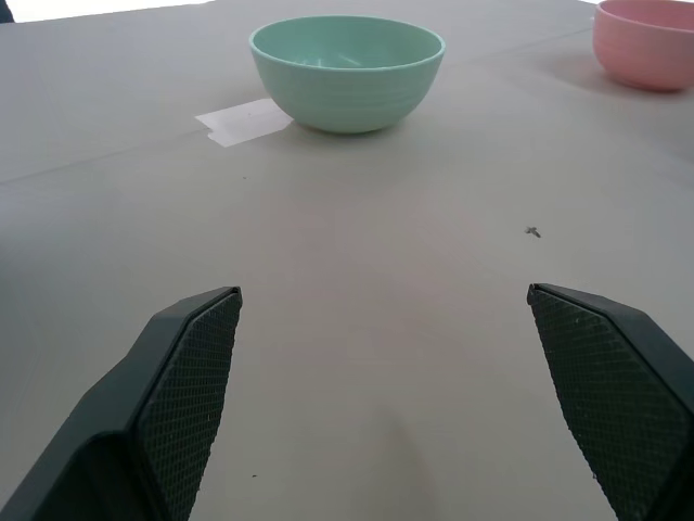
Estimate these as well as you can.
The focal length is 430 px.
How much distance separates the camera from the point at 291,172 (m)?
0.27 m
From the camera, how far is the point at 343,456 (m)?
0.13 m
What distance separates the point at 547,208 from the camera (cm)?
24 cm
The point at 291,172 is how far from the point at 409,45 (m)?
0.14 m
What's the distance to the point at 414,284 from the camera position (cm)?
20 cm
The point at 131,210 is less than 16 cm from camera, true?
no
